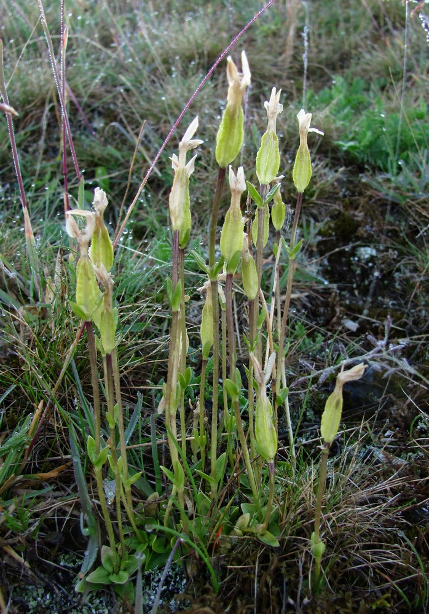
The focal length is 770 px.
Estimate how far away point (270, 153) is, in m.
0.234
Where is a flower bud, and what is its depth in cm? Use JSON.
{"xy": [182, 185], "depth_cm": 21.8}
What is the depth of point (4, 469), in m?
0.261
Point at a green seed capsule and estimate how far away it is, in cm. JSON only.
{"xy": [86, 288], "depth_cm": 20.9}
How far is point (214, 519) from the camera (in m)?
0.249
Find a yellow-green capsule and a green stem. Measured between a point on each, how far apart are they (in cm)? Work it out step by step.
Yellow-green capsule: pixel (232, 114), depth ~ 20.5 cm
Green stem: pixel (98, 432), depth ~ 22.4 cm
Offset in the image plane ~ 9.6 cm
Depth offset = 22.4 - 20.5 = 1.9 cm
Total distance = sqrt(offset in the image plane**2 + depth offset**2) = sqrt(9.6**2 + 1.9**2) = 9.8 cm
